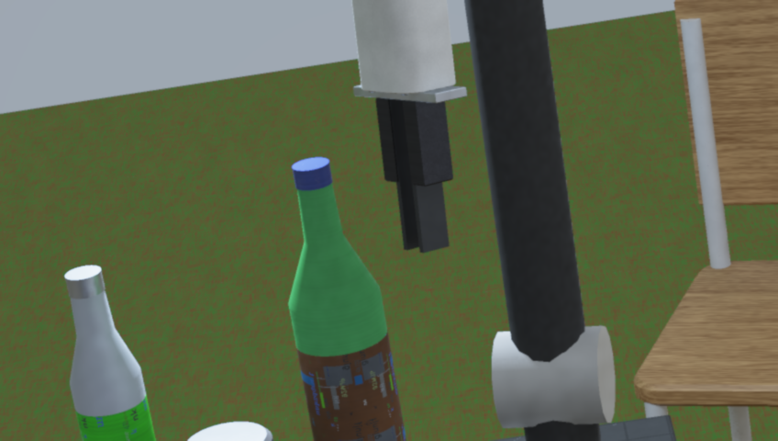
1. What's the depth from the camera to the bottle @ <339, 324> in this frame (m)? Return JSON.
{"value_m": 1.98}
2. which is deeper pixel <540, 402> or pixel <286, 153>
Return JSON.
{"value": "pixel <286, 153>"}
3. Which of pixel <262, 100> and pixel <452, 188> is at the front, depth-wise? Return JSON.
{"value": "pixel <452, 188>"}
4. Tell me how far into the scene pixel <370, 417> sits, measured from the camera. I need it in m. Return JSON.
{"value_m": 2.01}
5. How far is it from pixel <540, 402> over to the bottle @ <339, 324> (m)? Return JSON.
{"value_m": 0.18}
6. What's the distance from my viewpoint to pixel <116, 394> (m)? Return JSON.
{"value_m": 2.03}
